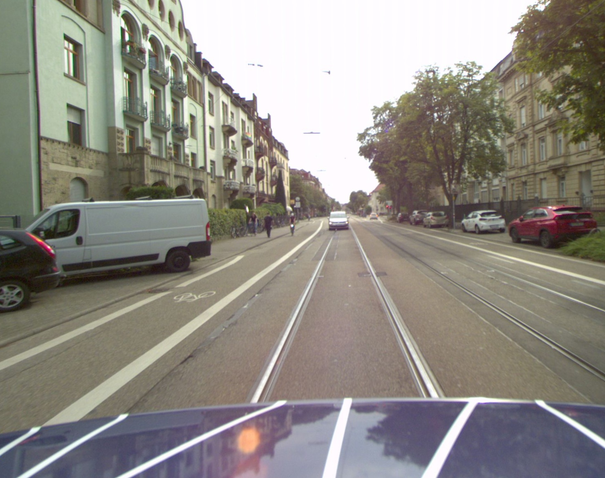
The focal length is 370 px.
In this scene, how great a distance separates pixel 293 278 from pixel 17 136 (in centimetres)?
1504

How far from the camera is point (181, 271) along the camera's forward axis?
38.5 ft

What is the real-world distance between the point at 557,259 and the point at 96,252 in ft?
45.8

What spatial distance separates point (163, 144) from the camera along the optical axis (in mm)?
28225

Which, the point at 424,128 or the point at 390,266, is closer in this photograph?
the point at 390,266

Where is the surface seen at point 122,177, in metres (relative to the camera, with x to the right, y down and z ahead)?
(-10.10, -3.63, 22.78)

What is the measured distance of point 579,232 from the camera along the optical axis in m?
12.6

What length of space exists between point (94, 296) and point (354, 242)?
13.7 m

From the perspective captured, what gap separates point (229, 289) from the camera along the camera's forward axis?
9307 mm

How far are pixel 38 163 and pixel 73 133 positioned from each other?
348 centimetres

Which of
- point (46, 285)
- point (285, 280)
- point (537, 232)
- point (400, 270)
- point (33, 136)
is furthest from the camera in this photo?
point (33, 136)

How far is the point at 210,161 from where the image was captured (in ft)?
125

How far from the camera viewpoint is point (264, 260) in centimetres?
1476

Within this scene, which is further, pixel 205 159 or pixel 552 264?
pixel 205 159

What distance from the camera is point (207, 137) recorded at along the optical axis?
37.3 metres

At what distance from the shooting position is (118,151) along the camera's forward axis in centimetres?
2262

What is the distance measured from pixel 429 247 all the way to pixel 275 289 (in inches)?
392

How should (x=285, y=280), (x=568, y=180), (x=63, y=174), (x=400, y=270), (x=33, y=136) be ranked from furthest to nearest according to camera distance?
(x=568, y=180), (x=63, y=174), (x=33, y=136), (x=400, y=270), (x=285, y=280)

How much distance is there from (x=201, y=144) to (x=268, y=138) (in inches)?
1292

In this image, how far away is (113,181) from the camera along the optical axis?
22.7m

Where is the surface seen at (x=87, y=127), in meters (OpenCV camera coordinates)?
(-11.11, -5.95, 20.89)

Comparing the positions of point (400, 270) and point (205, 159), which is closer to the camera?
point (400, 270)

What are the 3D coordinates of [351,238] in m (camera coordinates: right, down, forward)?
(3.34, -0.09, 24.38)
